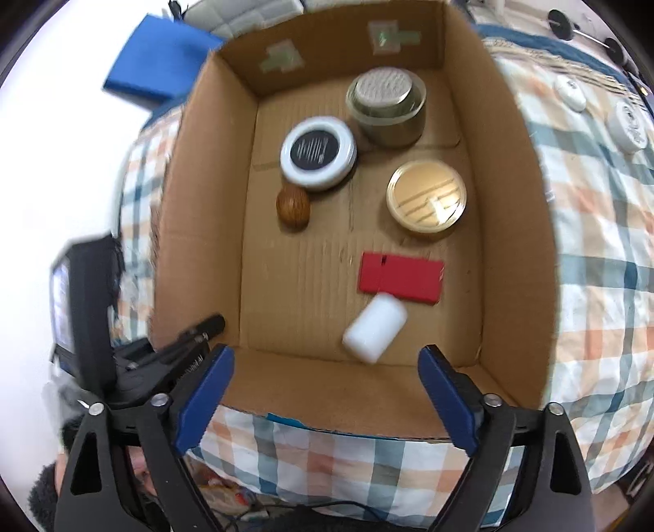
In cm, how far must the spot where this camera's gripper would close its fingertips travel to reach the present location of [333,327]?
9.7

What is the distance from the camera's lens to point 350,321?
0.220 metres

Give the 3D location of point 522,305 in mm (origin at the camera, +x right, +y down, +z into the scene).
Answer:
(116, 16, 114)

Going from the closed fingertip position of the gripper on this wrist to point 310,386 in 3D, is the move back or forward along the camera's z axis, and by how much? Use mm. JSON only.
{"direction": "forward", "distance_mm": 38}

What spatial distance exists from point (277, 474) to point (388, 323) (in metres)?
0.244

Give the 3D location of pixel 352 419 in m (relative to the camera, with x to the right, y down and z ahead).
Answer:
(0.016, 0.078, 0.121)

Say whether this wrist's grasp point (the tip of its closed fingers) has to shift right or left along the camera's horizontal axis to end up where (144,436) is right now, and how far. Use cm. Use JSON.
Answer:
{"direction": "left", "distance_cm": 5.4}

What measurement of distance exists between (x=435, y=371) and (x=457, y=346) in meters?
0.119

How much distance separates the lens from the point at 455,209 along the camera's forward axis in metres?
0.168

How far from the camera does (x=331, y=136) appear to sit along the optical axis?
0.206 metres

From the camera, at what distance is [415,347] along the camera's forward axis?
7.84 inches

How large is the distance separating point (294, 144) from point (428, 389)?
9.03 inches

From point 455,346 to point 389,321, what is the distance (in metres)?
0.067

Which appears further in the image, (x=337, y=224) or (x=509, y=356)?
(x=337, y=224)

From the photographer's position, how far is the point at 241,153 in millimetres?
251

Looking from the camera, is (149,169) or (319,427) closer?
(319,427)

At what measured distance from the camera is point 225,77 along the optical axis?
0.201 m

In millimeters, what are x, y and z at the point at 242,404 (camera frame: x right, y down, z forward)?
(-50, 77, 133)

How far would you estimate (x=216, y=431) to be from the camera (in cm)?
28.0

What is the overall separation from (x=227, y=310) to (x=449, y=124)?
0.292 meters

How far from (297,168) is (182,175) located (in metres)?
0.105

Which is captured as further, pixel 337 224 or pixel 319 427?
pixel 337 224

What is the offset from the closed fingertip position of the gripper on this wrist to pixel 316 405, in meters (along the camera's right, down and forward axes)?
(-0.006, 0.041, 0.009)

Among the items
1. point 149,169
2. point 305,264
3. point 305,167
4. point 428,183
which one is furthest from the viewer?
point 149,169

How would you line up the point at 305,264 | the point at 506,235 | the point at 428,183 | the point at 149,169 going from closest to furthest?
the point at 506,235 → the point at 428,183 → the point at 305,264 → the point at 149,169

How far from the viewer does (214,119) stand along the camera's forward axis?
0.202 meters

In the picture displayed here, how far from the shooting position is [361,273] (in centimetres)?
21.1
